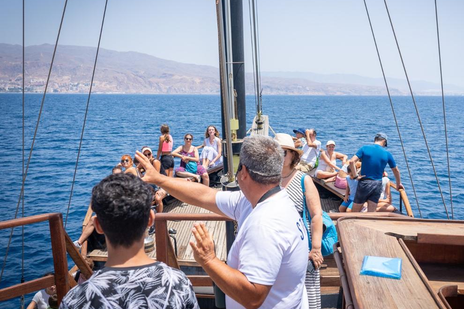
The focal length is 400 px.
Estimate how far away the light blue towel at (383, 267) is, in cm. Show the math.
Endpoints: (361, 265), (401, 269)
Physical size ≈ 20.6 cm
Apparent size = √((401 - 361)² + (269 - 265)²) = 40 px
Depth = focal length × physical size / apparent size = 400 × 20.6 / 40 = 206.0 cm
